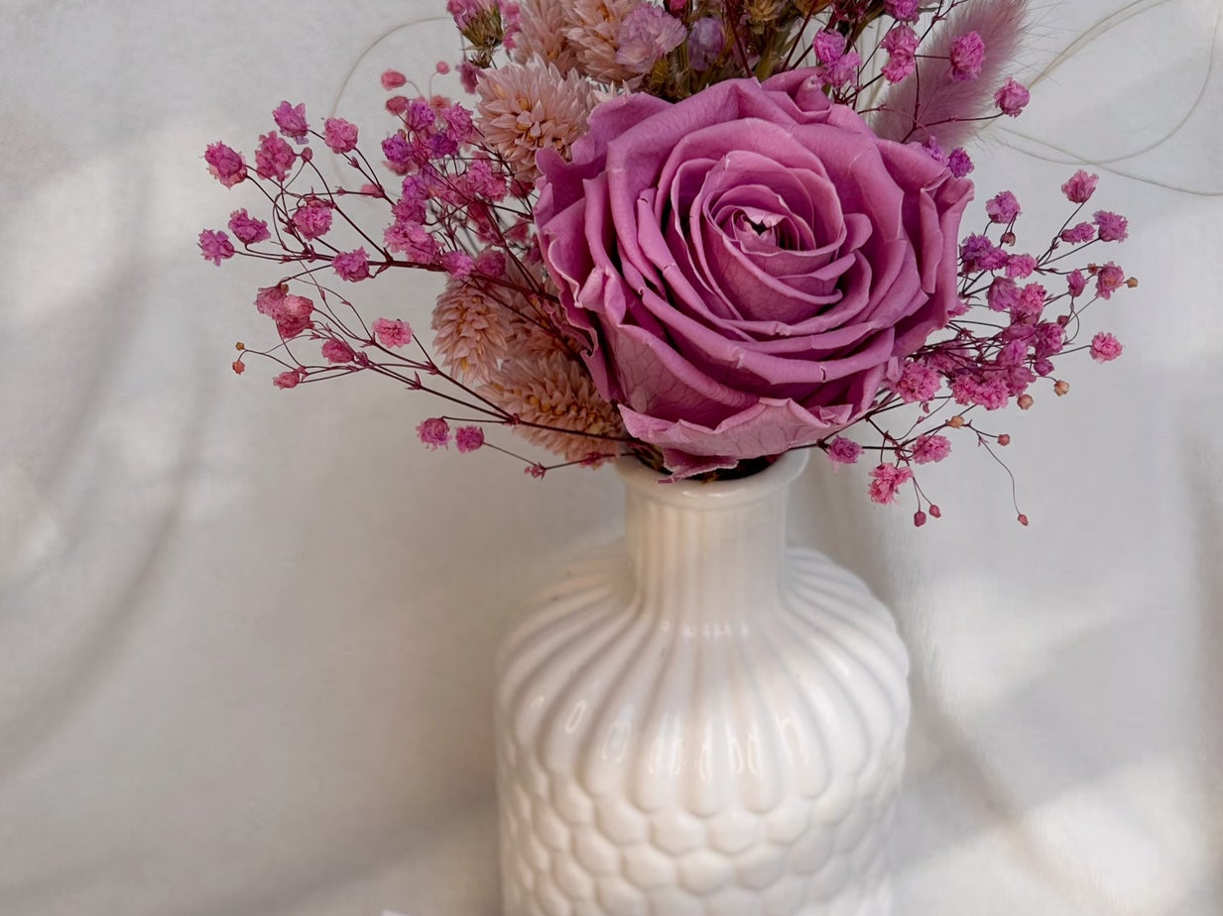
1. Need to know the nearer one: the pink rose or the vase rim. Tell me briefly.
The pink rose is nearer the lens.
2. What is the distance between the camera and the flower arrangement? Tell me briefly.
Maybe 0.476 meters.
3. Range to the surface at 1065,746? Tell me briefly.
0.721 meters.
4. In this picture, how far from the camera is the white ceramic vase? Tell me briefly.
It's 0.562 meters away.
